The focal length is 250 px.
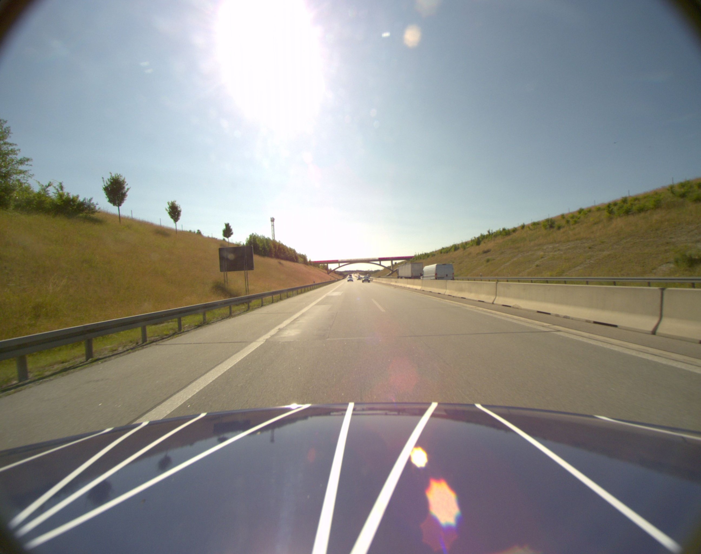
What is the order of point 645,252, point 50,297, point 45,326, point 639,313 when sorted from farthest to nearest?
point 645,252
point 50,297
point 45,326
point 639,313

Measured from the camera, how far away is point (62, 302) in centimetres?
993

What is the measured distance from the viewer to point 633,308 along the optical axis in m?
5.78

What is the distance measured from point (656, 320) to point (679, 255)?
23.9m

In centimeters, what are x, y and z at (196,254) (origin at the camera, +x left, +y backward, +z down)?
(1849, -2931, -303)

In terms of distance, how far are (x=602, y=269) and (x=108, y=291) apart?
131 ft

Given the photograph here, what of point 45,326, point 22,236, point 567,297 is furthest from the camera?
point 22,236

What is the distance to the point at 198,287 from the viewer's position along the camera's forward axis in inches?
752

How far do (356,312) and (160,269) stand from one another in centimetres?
1674

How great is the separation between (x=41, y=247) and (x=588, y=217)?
61.9 m

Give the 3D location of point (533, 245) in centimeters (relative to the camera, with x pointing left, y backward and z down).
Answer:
(-3313, -4501, -629)

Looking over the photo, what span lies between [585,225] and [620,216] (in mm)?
4904

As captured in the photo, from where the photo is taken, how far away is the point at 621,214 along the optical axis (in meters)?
33.6

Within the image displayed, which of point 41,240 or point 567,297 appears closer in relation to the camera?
point 567,297

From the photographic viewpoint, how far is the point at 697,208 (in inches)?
974

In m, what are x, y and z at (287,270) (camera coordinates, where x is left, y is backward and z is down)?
(15.39, -58.49, -2.07)

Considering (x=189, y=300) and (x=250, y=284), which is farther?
(x=250, y=284)

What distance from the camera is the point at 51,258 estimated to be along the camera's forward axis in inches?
499

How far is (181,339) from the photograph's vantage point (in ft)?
23.8

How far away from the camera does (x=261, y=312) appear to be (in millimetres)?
12189

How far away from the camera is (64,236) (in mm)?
15966

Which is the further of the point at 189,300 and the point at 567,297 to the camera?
the point at 189,300

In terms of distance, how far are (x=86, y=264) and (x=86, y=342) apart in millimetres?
13161
